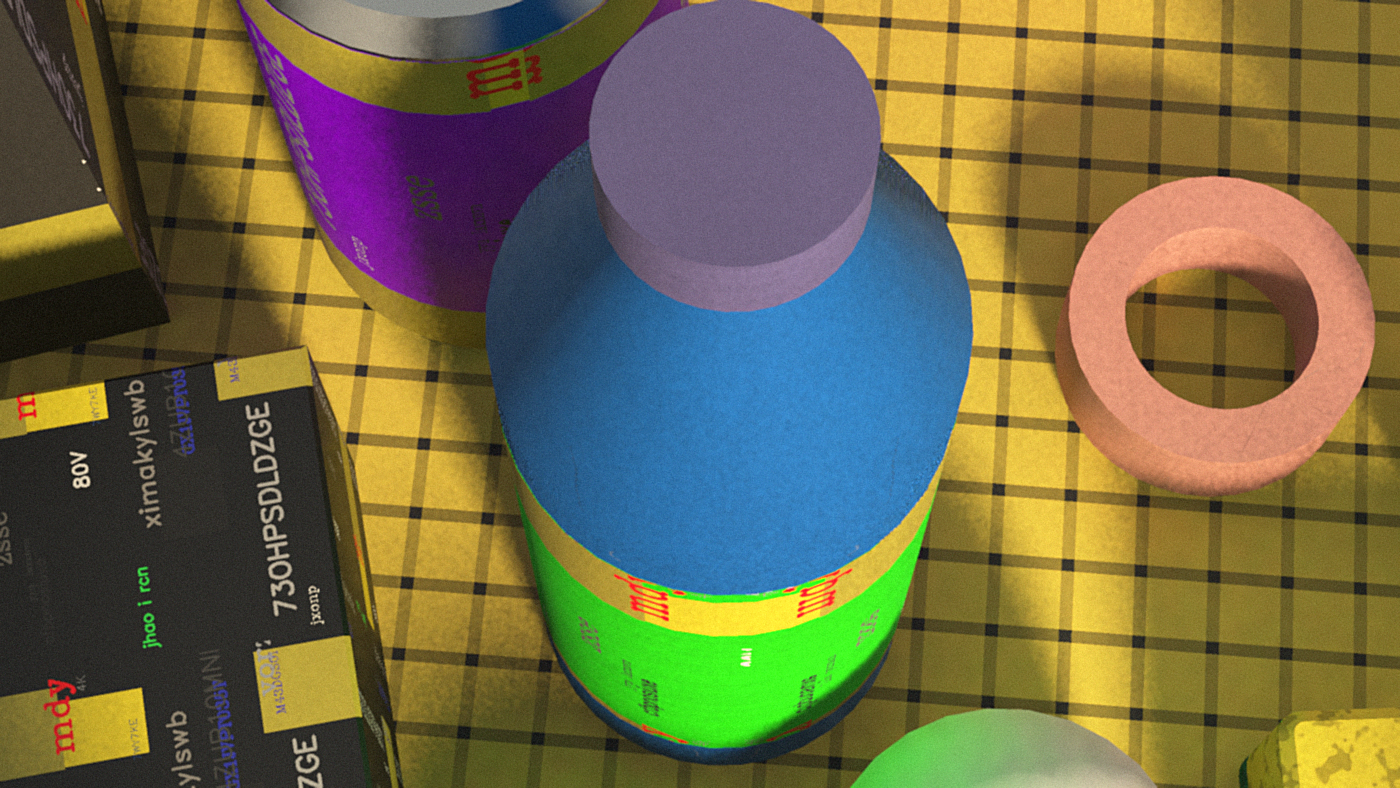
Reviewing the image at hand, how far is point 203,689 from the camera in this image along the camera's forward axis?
392 mm

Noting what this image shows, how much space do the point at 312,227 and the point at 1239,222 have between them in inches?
6.25

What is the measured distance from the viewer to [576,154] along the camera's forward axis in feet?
1.106

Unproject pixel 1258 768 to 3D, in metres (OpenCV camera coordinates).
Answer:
(0.088, 0.059, 0.433)

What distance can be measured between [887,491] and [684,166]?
0.206ft

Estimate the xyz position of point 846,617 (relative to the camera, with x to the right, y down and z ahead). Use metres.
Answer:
(0.020, 0.030, 0.376)

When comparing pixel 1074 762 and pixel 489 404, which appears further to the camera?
pixel 489 404

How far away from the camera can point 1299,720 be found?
0.417m

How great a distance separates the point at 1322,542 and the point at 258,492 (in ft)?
0.589

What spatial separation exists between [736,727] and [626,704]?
0.017 m

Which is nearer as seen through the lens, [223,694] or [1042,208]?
[223,694]

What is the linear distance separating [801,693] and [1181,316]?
0.111 metres

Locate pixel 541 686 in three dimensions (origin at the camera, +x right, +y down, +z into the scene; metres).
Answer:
(-0.026, 0.048, 0.455)

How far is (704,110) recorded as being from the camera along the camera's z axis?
0.285 m

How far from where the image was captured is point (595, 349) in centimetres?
31.2

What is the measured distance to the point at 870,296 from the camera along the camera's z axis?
1.012 feet

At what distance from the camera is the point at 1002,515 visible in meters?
0.464

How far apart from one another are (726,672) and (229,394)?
85mm

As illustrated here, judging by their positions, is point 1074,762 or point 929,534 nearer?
point 1074,762

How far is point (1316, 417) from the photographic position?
0.450 m

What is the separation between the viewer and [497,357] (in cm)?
33.3
